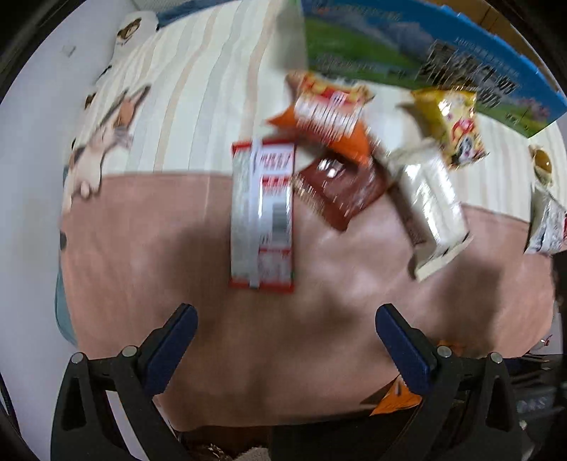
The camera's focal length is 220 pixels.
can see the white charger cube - no
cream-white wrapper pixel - x=431, y=213
